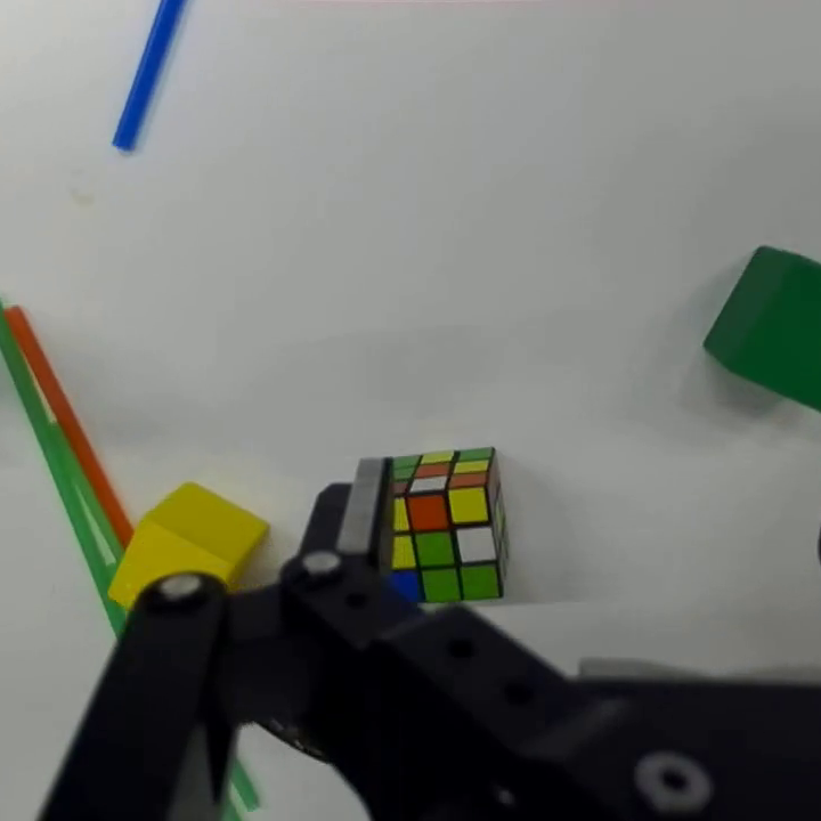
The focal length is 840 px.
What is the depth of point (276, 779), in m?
0.46
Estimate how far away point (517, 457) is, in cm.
39.8
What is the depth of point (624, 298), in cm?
37.3
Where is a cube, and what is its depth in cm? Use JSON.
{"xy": [807, 326], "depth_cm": 32.1}
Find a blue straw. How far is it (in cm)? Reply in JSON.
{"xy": [129, 121], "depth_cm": 37.7}
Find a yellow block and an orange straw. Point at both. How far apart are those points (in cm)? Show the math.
Yellow block: at (200, 534), depth ≈ 39.6 cm
Orange straw: at (17, 320), depth ≈ 40.8 cm
Offset across the image ≈ 13.8 cm
Depth offset = 40.8 - 39.6 = 1.2 cm
Total distance = sqrt(offset across the image^2 + depth offset^2) = sqrt(13.8^2 + 1.2^2) = 13.9 cm
